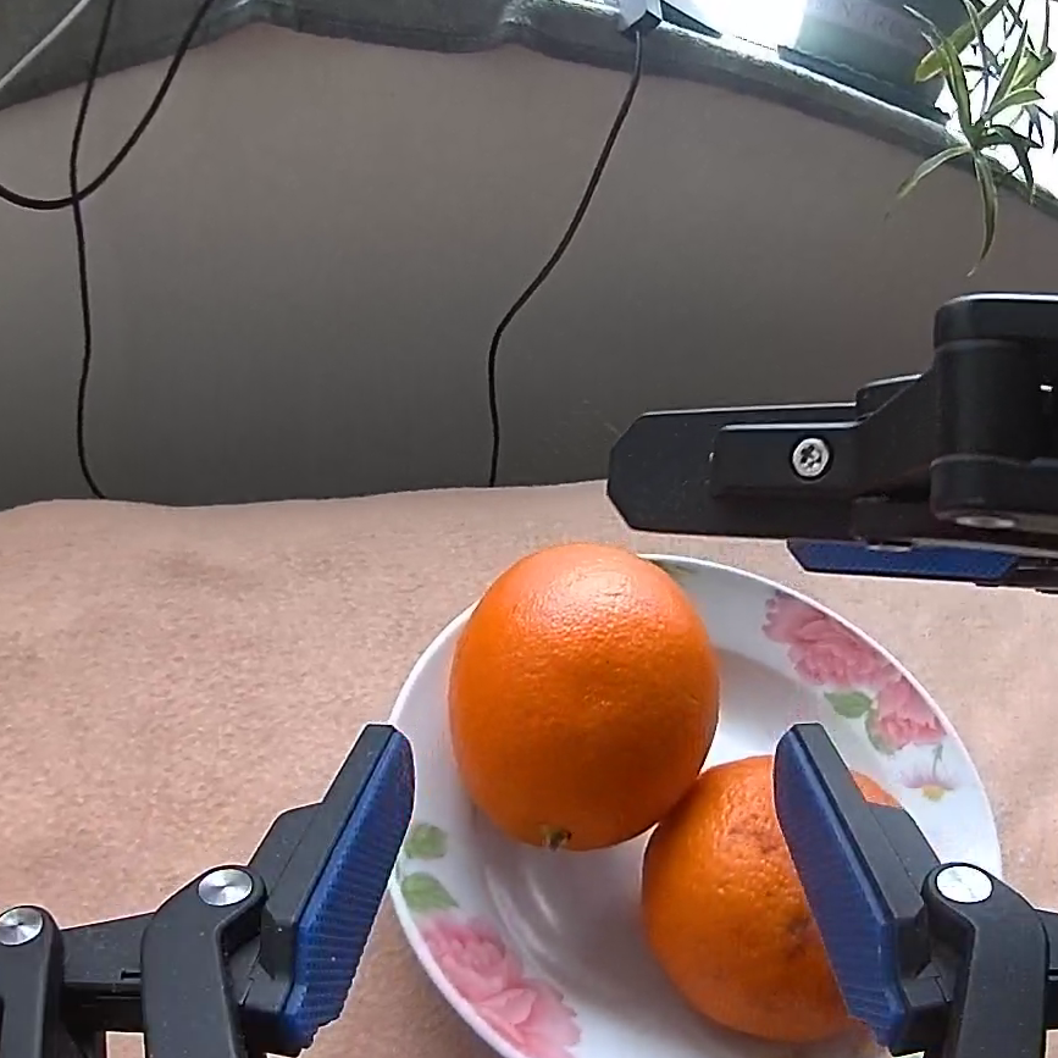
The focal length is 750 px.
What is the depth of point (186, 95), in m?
0.25
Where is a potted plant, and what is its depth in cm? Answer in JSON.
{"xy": [937, 6], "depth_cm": 35.4}
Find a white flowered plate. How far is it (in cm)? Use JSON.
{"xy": [531, 942], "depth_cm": 15.9}
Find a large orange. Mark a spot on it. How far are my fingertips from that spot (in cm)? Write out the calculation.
Where the fingertips would meet: pixel (592, 741), depth: about 13.1 cm
Large orange: pixel (585, 668), depth: about 15.3 cm
Forward = object depth - fingertip depth = 15.3 - 13.1 = 2.2 cm
Right of the fingertips: about -0.2 cm
Down from the fingertips: about -1.0 cm
Total distance = sqrt(forward^2 + right^2 + down^2) = sqrt(2.2^2 + (-0.2)^2 + (-1.0)^2) = 2.4 cm
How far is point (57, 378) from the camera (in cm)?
30.9
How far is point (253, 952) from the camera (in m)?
0.07
